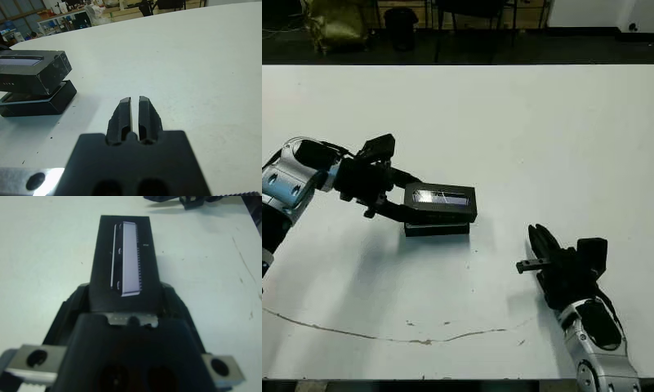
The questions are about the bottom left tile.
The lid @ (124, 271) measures 55 millimeters across.
